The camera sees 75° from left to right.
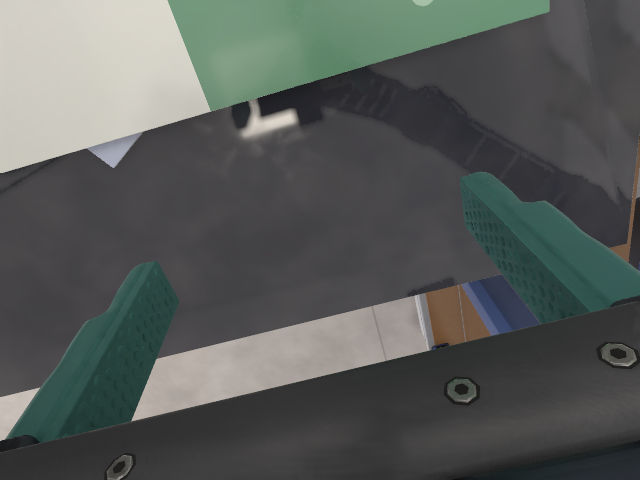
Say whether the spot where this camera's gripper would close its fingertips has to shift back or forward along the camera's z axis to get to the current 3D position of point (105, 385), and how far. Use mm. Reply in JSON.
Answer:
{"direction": "back", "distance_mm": 45}

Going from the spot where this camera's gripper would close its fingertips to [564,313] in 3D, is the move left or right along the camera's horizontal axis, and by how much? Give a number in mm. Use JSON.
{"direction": "right", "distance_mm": 56}

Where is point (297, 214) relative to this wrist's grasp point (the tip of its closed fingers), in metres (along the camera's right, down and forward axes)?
(-0.012, -0.019, 0.141)

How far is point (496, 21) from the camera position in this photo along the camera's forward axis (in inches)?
7.32

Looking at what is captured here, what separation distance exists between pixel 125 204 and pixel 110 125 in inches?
3.73

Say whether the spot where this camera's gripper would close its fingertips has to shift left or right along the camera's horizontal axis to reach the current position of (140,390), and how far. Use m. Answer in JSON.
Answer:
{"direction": "left", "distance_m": 0.049}

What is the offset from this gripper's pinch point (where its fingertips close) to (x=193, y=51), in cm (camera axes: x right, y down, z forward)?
(-5.3, -8.5, 3.3)

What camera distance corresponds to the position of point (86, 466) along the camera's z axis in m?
0.063

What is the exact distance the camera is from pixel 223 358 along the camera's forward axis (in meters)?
1.367

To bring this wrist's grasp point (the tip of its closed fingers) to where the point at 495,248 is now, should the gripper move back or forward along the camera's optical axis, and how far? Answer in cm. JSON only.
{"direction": "back", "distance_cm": 3.0}

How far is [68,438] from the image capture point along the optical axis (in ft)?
0.227

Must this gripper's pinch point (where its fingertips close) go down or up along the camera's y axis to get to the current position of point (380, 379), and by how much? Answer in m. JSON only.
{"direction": "down", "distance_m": 0.020}

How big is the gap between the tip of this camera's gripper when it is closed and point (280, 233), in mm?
149

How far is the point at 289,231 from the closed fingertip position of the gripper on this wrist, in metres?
0.148

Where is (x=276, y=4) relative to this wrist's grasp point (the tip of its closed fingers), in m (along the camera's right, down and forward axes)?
(-0.015, -0.102, 0.026)

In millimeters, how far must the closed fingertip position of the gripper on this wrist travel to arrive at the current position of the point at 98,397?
81

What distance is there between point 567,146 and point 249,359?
1.252 meters

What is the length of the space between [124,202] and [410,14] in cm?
21.2

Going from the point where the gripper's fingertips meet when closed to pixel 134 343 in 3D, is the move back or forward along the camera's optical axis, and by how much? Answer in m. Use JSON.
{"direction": "back", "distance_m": 0.027}

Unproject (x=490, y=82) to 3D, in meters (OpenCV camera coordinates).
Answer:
(0.105, -0.097, 0.257)
